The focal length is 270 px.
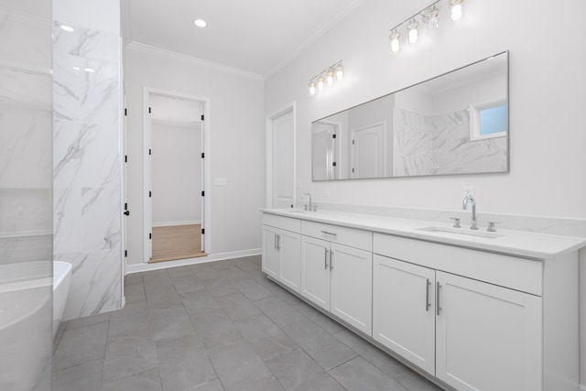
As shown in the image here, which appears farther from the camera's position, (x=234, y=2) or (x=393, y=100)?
(x=234, y=2)

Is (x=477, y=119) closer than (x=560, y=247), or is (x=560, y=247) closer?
(x=560, y=247)

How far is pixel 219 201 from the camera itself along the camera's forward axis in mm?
4102

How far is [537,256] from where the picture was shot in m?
1.04

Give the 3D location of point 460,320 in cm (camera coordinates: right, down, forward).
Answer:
(80, 60, 130)

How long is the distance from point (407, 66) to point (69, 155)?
2.89 metres

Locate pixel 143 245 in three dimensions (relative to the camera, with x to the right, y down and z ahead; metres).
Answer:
(-1.95, 0.66, 3.53)

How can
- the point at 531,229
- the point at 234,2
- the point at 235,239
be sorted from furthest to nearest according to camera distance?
the point at 235,239
the point at 234,2
the point at 531,229

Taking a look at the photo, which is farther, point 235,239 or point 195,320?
point 235,239

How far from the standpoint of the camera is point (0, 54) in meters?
0.28

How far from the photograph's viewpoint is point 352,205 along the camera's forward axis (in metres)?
2.72

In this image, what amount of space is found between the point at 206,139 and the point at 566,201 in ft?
12.6

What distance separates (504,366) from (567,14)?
1754mm

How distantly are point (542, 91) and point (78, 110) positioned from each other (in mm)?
3281

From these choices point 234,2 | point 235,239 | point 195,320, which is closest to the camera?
point 195,320

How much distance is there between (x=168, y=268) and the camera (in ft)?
11.9

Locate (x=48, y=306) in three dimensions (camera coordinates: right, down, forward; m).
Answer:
(-0.36, 0.16, 0.39)

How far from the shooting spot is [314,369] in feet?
5.18

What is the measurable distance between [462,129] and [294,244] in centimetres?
166

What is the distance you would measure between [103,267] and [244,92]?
10.3ft

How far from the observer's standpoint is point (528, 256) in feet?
3.54

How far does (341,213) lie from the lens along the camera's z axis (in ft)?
8.81

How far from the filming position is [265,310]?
2.36m
